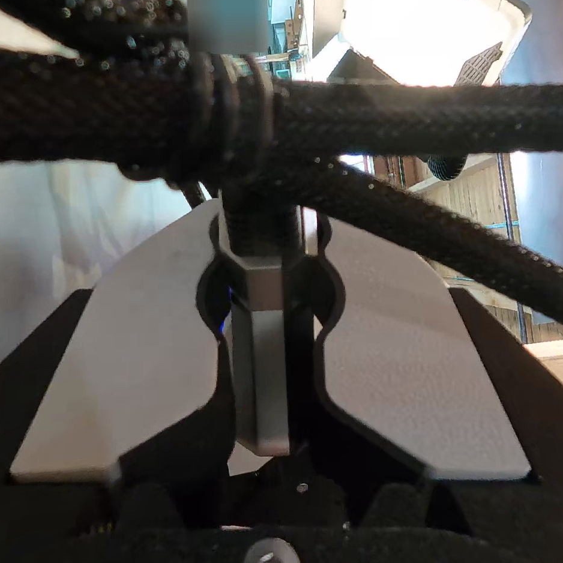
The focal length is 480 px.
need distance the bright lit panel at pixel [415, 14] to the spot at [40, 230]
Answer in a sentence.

They're about 0.657 meters apart.

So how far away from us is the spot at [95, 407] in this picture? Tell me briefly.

Somewhere near 0.072 meters.

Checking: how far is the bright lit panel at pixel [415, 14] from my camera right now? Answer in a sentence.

It's 0.630 meters away.

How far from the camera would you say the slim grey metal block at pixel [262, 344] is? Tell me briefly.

Roughly 0.105 meters from the viewpoint.

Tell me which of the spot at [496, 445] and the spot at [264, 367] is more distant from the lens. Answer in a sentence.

The spot at [264, 367] is deeper.

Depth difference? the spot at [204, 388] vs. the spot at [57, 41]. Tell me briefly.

by 0.025 meters

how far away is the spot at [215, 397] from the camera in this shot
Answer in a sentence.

It's about 0.074 meters away.

